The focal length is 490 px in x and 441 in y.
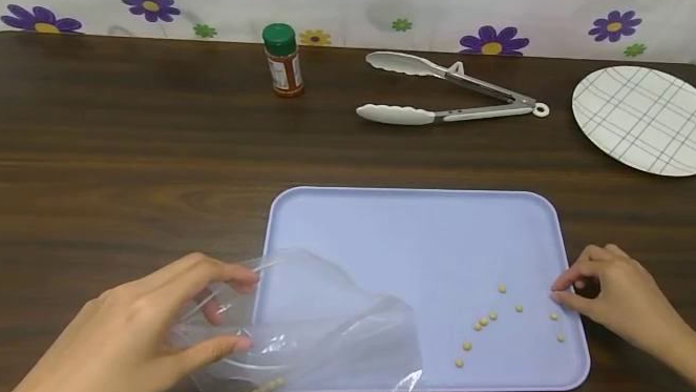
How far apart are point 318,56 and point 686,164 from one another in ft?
1.632

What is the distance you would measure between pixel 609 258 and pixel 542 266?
7.2cm

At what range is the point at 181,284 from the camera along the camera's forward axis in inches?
11.52

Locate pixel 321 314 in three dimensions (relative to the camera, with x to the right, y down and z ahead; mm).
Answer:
(-23, 121, 468)

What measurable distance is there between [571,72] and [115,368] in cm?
62.4

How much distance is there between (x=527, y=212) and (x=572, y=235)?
0.184 feet

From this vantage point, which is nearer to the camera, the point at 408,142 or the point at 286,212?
the point at 286,212

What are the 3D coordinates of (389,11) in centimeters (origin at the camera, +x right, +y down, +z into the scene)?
(5.2, -26.1, 60.3)

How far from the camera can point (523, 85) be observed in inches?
24.13

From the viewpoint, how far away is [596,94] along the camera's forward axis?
61.3 cm

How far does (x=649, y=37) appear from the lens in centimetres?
61.0

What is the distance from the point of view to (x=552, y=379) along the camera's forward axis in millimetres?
426

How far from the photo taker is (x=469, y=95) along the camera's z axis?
0.609 meters

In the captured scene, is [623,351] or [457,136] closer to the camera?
[623,351]

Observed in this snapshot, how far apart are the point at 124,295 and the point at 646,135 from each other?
59.6 cm

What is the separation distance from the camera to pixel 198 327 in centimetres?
33.0

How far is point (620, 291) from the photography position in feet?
1.315

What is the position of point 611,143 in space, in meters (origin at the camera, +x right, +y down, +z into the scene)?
(0.328, -0.072, 0.571)

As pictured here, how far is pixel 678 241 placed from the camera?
1.632 feet

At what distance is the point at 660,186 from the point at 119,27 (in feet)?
2.346
